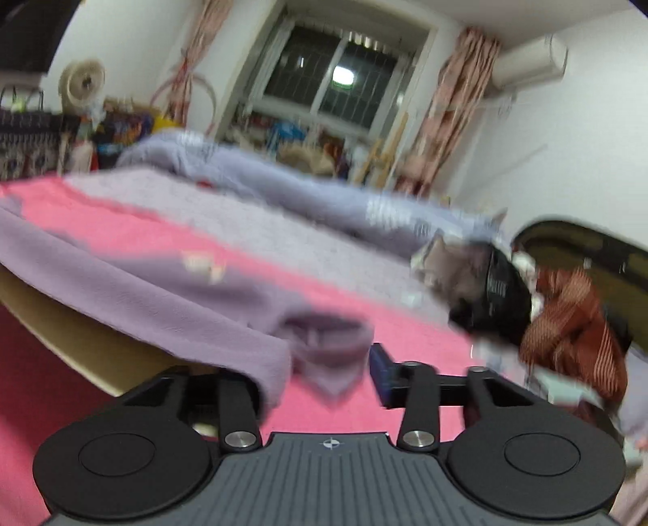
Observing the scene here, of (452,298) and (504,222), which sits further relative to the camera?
(504,222)

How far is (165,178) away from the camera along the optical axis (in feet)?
3.137

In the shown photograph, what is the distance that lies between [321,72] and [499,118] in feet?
6.269

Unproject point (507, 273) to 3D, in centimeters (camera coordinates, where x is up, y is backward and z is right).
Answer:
(1.6, -64.1, 42.1)

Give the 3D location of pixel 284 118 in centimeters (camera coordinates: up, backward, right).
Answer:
(170.0, -284.4, -48.6)

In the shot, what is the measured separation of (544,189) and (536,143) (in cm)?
40.3

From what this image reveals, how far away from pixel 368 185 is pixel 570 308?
2.040 m

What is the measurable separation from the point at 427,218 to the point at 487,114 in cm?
191.8

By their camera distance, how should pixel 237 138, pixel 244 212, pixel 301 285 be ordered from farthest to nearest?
pixel 237 138, pixel 244 212, pixel 301 285

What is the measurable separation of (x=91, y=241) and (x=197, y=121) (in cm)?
234.9

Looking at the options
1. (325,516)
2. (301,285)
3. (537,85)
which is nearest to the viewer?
(325,516)

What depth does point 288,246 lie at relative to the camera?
806 millimetres

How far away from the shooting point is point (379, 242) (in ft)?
3.745

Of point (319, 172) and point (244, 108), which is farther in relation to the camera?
point (244, 108)

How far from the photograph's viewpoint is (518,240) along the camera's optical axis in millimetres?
1503

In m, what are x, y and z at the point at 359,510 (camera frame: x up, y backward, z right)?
(-0.038, -0.039, 0.005)

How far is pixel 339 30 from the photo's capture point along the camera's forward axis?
2482mm

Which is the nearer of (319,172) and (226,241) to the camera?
(226,241)

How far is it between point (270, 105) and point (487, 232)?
8.543ft

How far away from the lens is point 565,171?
49.77 inches

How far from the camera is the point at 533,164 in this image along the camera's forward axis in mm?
1560

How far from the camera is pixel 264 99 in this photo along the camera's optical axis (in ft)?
9.075

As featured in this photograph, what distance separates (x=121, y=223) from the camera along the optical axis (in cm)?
50.1
